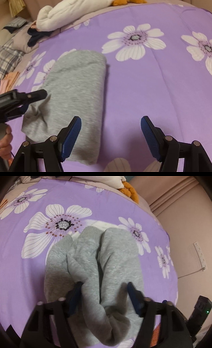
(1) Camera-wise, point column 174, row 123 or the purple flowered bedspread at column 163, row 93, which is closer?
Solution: point column 174, row 123
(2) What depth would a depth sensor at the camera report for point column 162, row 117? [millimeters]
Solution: approximately 160 millimeters
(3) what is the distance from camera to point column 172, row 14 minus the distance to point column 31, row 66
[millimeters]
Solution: approximately -132 millimeters
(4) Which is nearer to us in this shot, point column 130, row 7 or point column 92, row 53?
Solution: point column 92, row 53
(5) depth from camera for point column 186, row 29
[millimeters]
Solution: approximately 308 millimeters
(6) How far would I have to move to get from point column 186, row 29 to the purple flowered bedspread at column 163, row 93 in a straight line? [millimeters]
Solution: approximately 375 millimeters
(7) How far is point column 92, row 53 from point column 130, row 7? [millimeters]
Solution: approximately 423 millimeters
